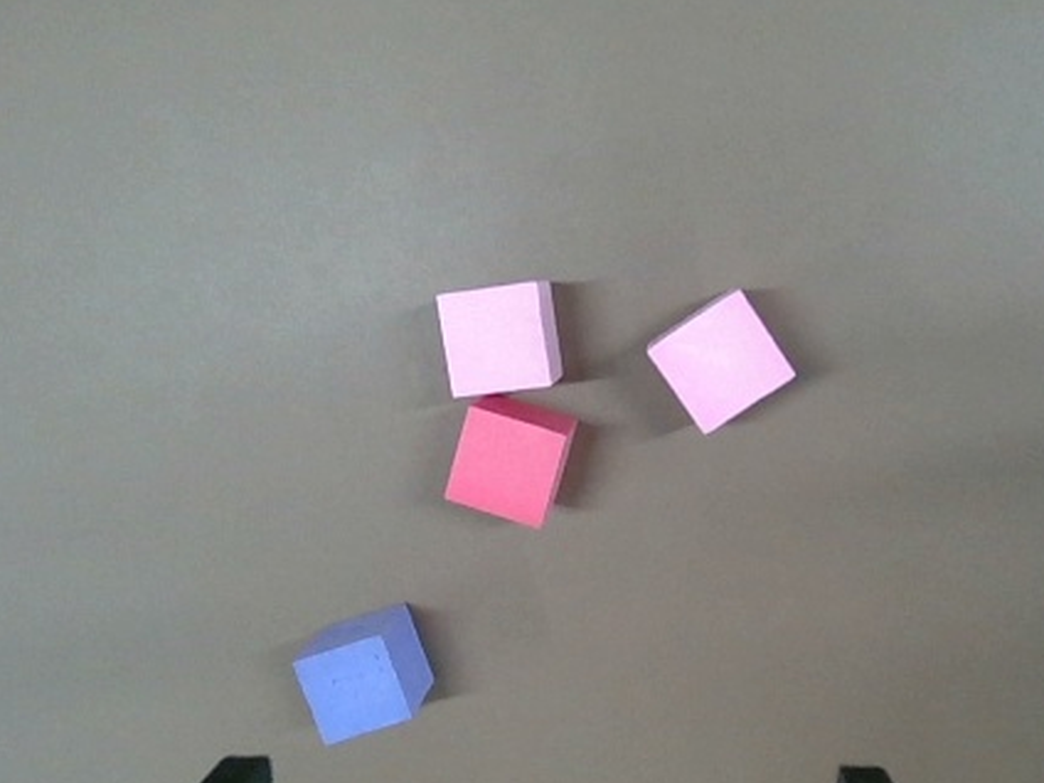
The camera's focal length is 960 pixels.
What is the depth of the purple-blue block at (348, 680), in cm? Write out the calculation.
True span ≈ 8.5 cm
Edges: (303, 697), (428, 652)
Span in pixels = √((428 - 303)² + (697 - 652)²) = 133 px
Depth = focal length × true span / span in pixels = 960 × 8.5 / 133 = 61.4 cm
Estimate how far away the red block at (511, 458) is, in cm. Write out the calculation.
True span ≈ 6.4 cm
Edges: (459, 442), (563, 475)
Span in pixels = √((563 - 459)² + (475 - 442)²) = 109 px
Depth = focal length × true span / span in pixels = 960 × 6.4 / 109 = 56.4 cm
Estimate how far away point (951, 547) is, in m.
0.617
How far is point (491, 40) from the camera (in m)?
0.574
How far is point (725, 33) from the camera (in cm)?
56.6
